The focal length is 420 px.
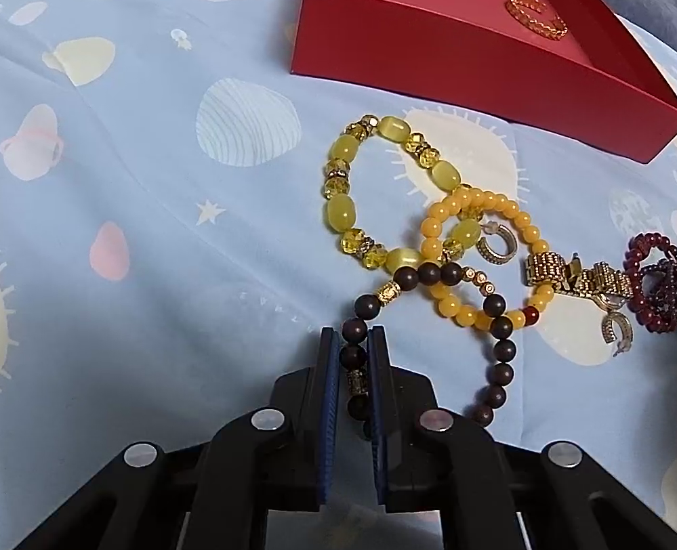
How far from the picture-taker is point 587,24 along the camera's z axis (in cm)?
26.5

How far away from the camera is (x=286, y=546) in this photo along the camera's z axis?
0.328 ft

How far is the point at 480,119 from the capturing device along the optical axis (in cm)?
19.4

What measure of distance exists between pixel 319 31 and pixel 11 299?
0.162 m

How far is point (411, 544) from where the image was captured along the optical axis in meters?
0.106

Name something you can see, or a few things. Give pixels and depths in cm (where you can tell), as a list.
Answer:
- dark bracelet [501,327]
- red box [459,61]: 16.8 cm
- blue sheet [79,211]: 12.9 cm
- green bracelet [343,204]
- amber bracelet [530,232]

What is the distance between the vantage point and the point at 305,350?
0.127m

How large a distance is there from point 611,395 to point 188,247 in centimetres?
17.4

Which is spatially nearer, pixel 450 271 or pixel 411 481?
pixel 411 481

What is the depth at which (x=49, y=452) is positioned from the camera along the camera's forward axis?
94 millimetres

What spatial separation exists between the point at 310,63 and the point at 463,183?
89mm

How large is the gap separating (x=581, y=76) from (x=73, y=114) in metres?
0.241

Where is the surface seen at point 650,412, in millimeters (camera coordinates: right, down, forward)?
(137, 66, 141)

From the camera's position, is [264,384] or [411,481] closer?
[411,481]

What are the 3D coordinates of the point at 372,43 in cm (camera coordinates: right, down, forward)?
(1.4, -10.1, 16.2)

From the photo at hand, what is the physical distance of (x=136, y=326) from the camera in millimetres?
118

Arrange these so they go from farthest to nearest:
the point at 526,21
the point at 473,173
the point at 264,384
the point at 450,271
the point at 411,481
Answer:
the point at 526,21
the point at 473,173
the point at 450,271
the point at 264,384
the point at 411,481

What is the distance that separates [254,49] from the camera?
0.185 meters
